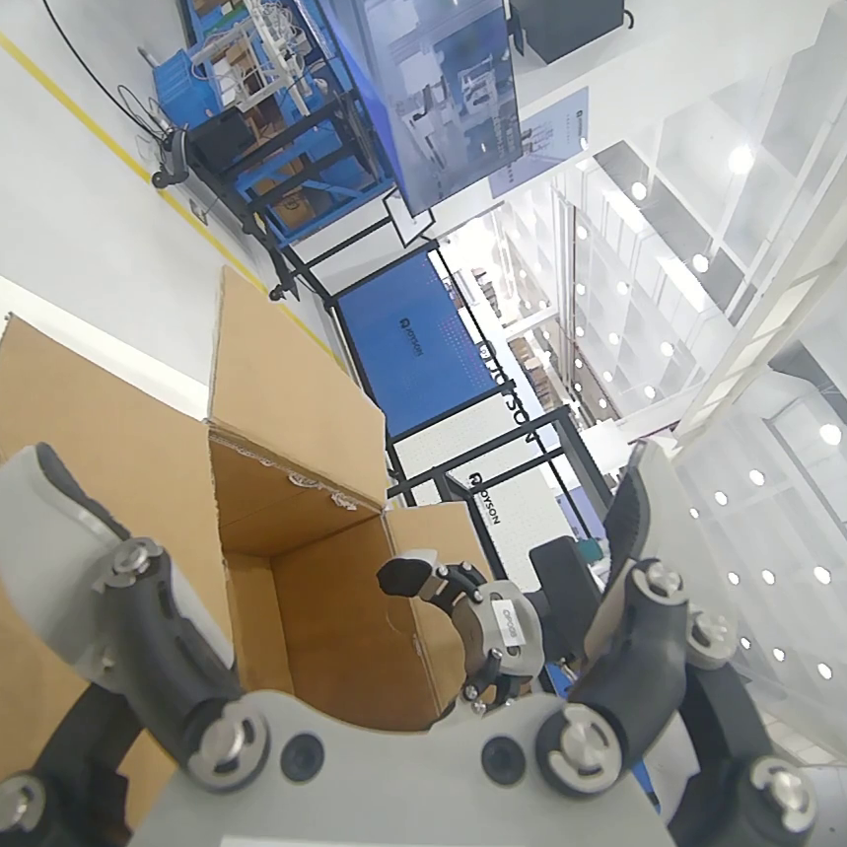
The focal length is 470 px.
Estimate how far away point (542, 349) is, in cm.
683.8
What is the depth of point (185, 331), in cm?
182.4
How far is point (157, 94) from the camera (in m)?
2.61
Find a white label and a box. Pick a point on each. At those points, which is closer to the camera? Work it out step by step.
White label: at (506, 613), depth ~ 35.9 cm
Box: at (264, 498), depth ~ 41.6 cm
Comparison: 35.9 < 41.6
Closer: white label
